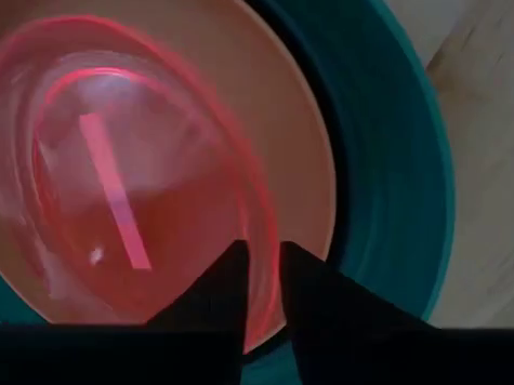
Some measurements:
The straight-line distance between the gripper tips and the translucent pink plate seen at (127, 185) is eight centimetres.
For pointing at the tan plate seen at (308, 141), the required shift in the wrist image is up.
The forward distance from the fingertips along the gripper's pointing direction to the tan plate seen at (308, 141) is three centimetres.
